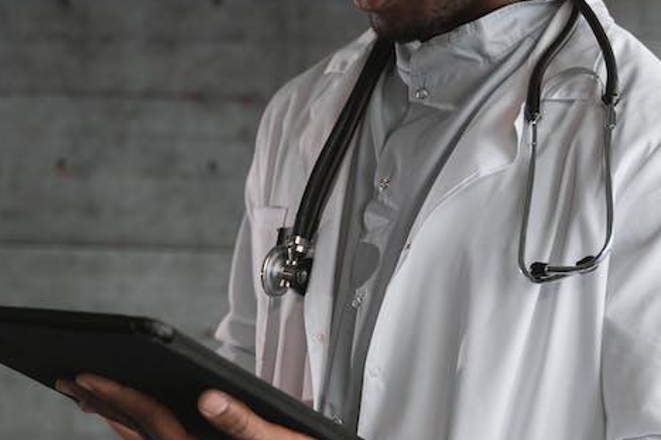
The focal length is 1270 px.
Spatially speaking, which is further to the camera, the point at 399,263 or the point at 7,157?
the point at 7,157

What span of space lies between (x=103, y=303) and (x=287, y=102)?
1859 millimetres

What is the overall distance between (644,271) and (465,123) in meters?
0.32

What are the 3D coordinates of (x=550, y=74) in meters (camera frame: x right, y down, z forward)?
(0.23, -0.16, 1.33)

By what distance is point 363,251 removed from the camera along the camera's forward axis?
4.58ft

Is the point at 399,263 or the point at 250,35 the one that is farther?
the point at 250,35

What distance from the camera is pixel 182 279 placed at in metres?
3.34

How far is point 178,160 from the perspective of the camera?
3338mm

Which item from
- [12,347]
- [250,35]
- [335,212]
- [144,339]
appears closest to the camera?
[144,339]

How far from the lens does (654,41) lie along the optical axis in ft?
10.1

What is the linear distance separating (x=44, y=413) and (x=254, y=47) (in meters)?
1.12

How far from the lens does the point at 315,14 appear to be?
3267mm

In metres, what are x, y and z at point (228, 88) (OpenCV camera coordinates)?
(-0.27, -0.34, 3.32)

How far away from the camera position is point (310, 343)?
1.37 m

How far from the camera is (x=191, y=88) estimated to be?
131 inches

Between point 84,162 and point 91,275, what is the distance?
0.30 meters

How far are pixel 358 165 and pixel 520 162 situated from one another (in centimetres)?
25

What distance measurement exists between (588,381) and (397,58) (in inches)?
19.6

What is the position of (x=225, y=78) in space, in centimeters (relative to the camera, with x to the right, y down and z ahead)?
(-27, -37, 332)

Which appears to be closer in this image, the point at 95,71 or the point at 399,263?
the point at 399,263

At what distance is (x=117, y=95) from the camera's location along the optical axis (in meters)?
3.36

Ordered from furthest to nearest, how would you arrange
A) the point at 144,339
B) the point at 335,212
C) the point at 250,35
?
1. the point at 250,35
2. the point at 335,212
3. the point at 144,339

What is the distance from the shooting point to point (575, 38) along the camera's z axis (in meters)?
1.36
